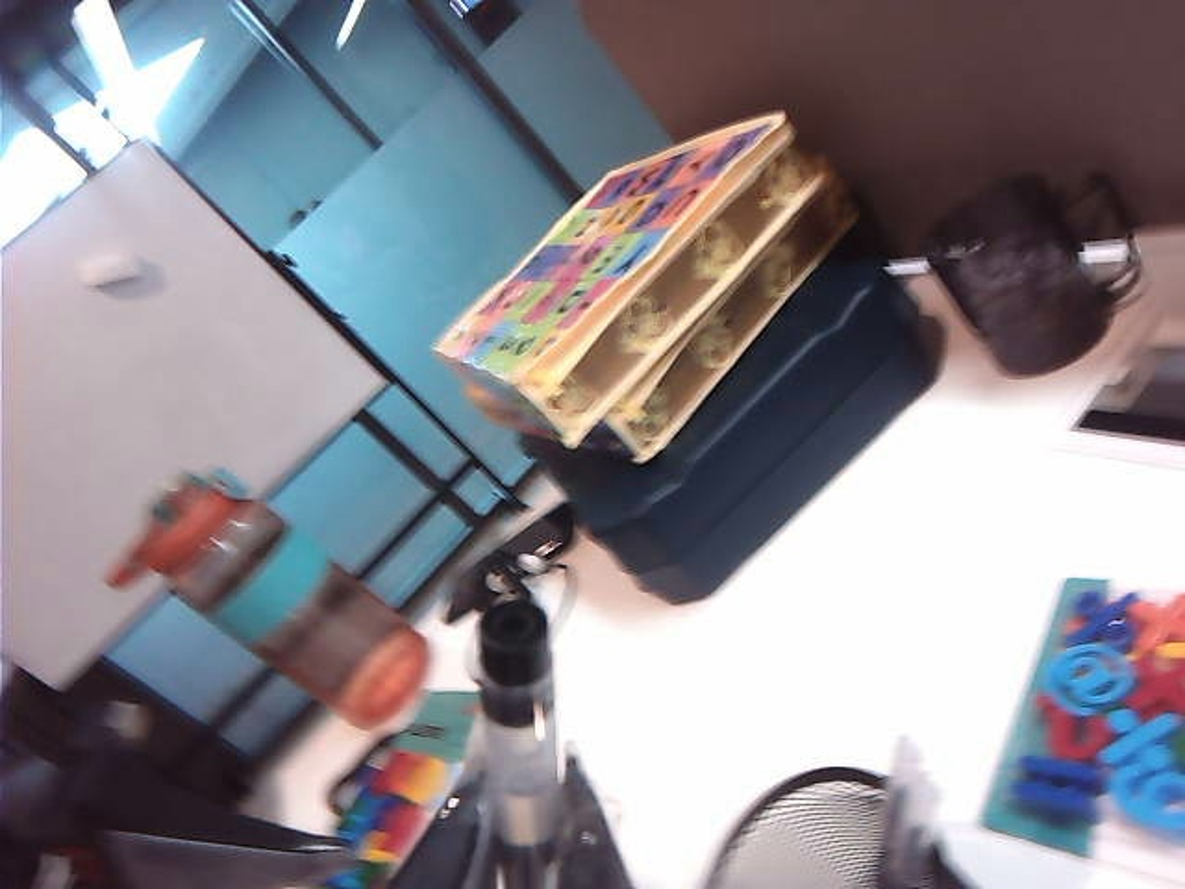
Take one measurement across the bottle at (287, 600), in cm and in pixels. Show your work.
Actual size ≈ 26.7 cm
Opposite edges: (150, 522), (423, 678)
Apparent size = √((423 − 150)² + (678 − 522)²) = 314 px
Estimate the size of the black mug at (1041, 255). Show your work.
Actual size ≈ 11.3 cm
Opposite edges: (994, 184), (1098, 340)
Apparent size = √((1098 − 994)² + (340 − 184)²) = 187 px
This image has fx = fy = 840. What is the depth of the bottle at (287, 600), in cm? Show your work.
Distance from the camera = focal length × actual size ÷ apparent size = 840 × 26.7 ÷ 314 = 71.4 cm
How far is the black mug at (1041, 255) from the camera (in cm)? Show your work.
Distance from the camera = focal length × actual size ÷ apparent size = 840 × 11.3 ÷ 187 = 50.8 cm
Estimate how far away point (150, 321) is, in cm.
218.5
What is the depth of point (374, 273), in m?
3.040
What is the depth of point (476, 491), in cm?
300.7
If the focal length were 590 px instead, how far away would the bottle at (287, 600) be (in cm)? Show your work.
Distance from the camera = focal length × actual size ÷ apparent size = 590 × 26.7 ÷ 314 = 50.2 cm
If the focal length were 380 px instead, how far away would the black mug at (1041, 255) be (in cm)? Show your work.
Distance from the camera = focal length × actual size ÷ apparent size = 380 × 11.3 ÷ 187 = 23.0 cm
